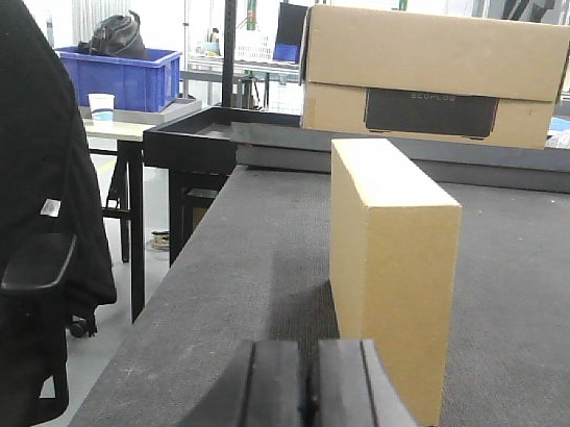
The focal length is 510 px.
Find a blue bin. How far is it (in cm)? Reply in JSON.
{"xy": [123, 78], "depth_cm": 160.7}
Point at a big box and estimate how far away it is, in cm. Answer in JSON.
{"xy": [435, 68], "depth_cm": 94.1}
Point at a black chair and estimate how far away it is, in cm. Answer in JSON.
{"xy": [31, 243], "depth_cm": 86.5}
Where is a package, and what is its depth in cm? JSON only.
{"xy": [393, 271], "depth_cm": 29.5}
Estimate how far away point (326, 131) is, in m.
0.961
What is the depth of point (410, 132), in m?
0.990
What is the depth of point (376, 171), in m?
0.367
